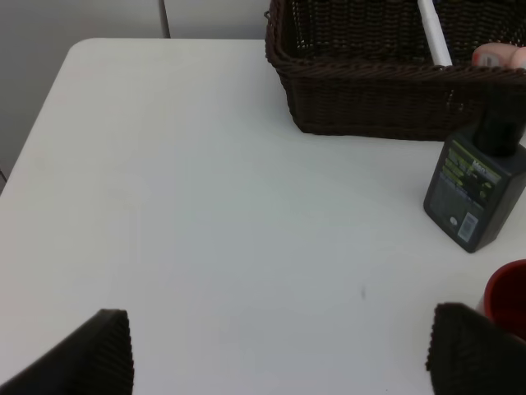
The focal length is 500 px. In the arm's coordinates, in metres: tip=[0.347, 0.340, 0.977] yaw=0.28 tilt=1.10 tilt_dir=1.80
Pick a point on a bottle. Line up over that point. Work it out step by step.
Bottle: pixel (477, 185)
Going straight down, the gripper lands: below the picture
Gap right in the picture ≈ 0.175 m
Gap up in the picture ≈ 0.200 m
Picture right, in the arm's axes = (cos(yaw), sin(yaw)) = (cos(0.28), sin(0.28)) = (0.961, 0.276)
Picture up, in the arm's axes = (-sin(yaw), cos(yaw)) = (-0.276, 0.961)
Move = gap right × picture right + gap up × picture up = 0.175 × (0.961, 0.276) + 0.200 × (-0.276, 0.961) = (0.113, 0.241) m
New position = tip + move = (0.347, 0.340) + (0.113, 0.241) = (0.460, 0.581) m
Length of the move = √(0.113² + 0.241²) = 0.266 m
Lined up before the move (within 0.02 m)? 0.266 ≥ 0.02, so no
